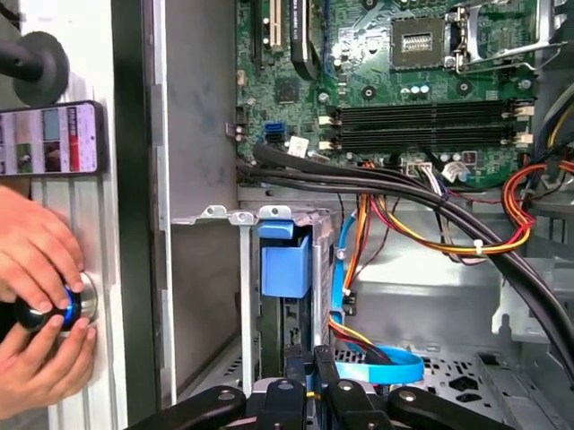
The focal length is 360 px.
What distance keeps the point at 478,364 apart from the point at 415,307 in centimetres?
6.6

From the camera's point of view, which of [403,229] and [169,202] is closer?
[169,202]

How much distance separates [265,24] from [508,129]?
0.714ft

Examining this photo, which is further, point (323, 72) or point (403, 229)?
point (323, 72)

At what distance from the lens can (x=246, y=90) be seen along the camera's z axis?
1.067 ft

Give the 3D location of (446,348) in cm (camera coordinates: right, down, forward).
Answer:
(14.3, 11.7, 31.7)

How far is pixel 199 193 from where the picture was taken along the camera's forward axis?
27.1cm

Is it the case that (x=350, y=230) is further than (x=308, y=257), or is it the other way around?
(x=350, y=230)

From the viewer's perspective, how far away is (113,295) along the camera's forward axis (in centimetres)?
40.3

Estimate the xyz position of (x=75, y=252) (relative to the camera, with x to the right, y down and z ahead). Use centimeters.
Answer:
(-23.9, 3.8, 39.8)

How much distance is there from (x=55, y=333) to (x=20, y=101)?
0.28 meters

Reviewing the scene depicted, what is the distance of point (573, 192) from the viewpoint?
0.26m

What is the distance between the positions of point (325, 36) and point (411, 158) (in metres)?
0.12

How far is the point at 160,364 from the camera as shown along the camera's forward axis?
0.19 metres

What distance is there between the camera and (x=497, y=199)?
0.929 feet

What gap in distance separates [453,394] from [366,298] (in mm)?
104

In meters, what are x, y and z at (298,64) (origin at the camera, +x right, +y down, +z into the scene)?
(0.008, -0.110, 0.251)

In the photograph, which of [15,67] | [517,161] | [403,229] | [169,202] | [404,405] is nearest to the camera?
[404,405]

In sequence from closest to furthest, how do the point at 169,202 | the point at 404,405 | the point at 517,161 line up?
the point at 404,405 < the point at 169,202 < the point at 517,161

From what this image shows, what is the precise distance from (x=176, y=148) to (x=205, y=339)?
14.5 cm

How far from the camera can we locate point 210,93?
28.4cm

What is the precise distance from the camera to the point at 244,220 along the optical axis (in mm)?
186

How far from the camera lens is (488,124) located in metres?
0.28
